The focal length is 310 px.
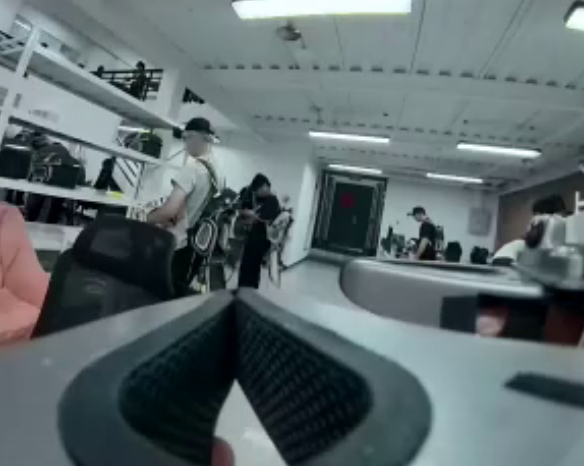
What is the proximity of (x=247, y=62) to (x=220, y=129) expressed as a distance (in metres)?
1.836

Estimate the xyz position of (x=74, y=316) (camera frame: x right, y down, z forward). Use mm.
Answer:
(-597, 276, 764)

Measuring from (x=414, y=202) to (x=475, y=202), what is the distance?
3.836ft

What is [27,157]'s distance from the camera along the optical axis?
1.446 m

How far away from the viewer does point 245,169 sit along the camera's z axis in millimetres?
5084

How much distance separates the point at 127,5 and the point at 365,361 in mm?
3387

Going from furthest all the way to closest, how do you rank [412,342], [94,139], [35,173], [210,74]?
[210,74] > [94,139] > [35,173] > [412,342]

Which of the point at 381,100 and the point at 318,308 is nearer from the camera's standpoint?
the point at 318,308

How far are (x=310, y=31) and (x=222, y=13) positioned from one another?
33.70 inches

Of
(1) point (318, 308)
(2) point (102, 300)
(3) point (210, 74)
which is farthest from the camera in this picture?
(3) point (210, 74)

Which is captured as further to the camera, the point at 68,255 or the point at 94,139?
the point at 94,139

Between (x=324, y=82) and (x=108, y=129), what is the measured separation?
384.2 centimetres

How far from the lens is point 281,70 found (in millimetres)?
3338

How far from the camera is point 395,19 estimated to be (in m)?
2.129

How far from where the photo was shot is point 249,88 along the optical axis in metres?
3.926

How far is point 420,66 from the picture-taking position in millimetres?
2867

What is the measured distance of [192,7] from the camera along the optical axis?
7.150 feet

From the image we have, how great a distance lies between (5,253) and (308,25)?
293.2 cm

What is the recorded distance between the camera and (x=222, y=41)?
2.807 meters

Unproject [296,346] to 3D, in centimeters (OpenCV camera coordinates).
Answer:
(0.2, 3.2, 9.0)

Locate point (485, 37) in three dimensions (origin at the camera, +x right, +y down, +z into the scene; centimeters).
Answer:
(176.3, -152.4, 216.4)

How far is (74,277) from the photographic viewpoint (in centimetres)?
79.6
